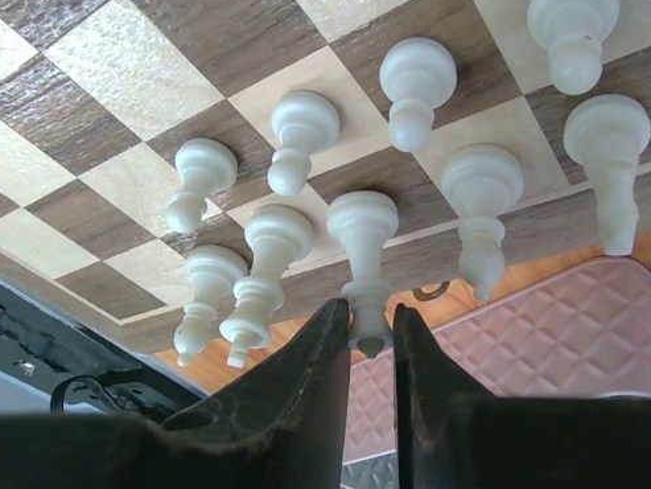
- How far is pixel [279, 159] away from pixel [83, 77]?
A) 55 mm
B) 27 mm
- A
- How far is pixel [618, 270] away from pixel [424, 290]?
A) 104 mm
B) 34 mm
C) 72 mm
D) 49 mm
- C
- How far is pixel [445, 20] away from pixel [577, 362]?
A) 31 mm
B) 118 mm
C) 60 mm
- B
